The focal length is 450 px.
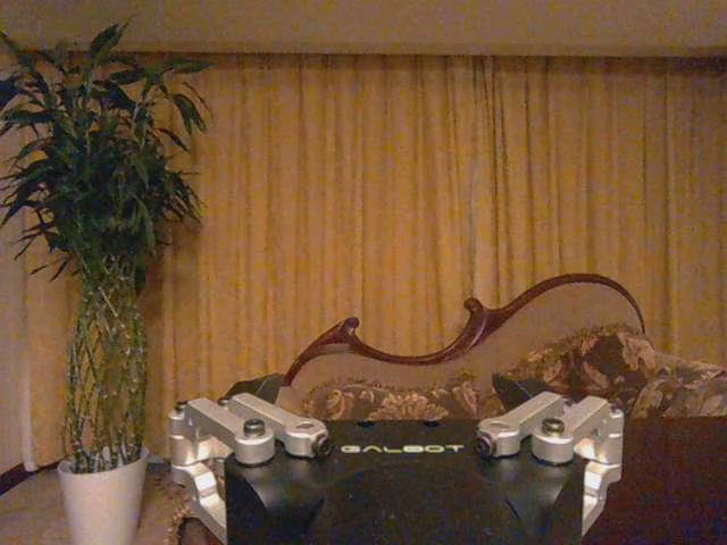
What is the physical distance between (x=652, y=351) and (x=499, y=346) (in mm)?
604

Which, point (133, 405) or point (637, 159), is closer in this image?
point (133, 405)

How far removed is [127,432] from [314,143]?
1717mm

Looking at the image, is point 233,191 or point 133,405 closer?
point 133,405

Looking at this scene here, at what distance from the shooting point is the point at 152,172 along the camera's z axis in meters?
1.849

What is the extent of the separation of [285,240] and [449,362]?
1141mm

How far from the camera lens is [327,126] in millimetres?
2532

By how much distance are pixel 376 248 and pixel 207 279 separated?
0.969 meters

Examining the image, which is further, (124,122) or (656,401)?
(124,122)

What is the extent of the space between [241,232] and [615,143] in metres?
2.242

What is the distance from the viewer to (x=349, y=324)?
202.7cm

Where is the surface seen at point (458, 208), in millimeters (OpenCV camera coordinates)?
(528, -393, 2555)

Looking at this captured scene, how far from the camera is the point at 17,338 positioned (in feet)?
7.811

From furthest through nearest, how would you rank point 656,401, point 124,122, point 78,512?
1. point 124,122
2. point 78,512
3. point 656,401

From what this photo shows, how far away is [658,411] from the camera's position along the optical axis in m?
1.464

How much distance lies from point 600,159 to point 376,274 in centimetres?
148.6

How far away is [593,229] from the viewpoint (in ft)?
8.594

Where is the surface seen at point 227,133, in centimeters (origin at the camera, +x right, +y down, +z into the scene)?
(-77.7, -81.0, 250.7)

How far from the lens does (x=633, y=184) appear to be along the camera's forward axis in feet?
8.624

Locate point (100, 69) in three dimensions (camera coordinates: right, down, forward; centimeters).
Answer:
(-133.8, -104.5, 223.3)

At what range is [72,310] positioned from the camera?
2408mm

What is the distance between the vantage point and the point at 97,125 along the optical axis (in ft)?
7.007

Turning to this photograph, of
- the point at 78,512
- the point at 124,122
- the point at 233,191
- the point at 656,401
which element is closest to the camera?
the point at 656,401
